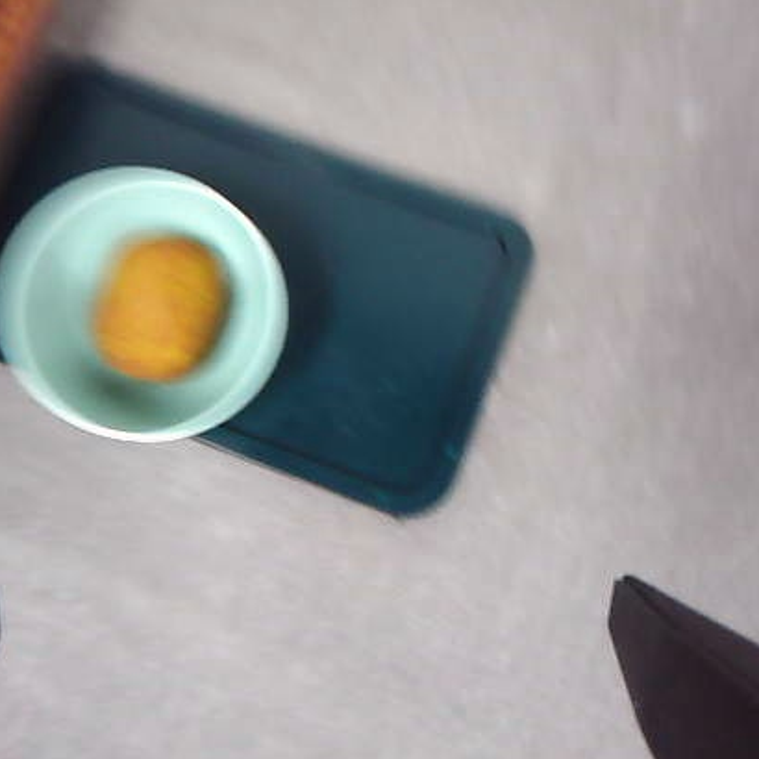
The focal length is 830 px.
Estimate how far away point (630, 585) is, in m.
0.118
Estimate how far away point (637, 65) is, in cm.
44.1
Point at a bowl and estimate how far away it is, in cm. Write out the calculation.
Pixel: (50, 317)
Edge pixels: (139, 167), (139, 441)
Apparent size = 441 - 167 = 274 px
Real size ≈ 12.4 cm
Depth = focal length * real size / apparent size = 830 * 12.4 / 274 = 37.6 cm
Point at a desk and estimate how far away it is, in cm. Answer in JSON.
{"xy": [659, 186], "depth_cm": 43.1}
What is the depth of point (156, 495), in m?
0.410
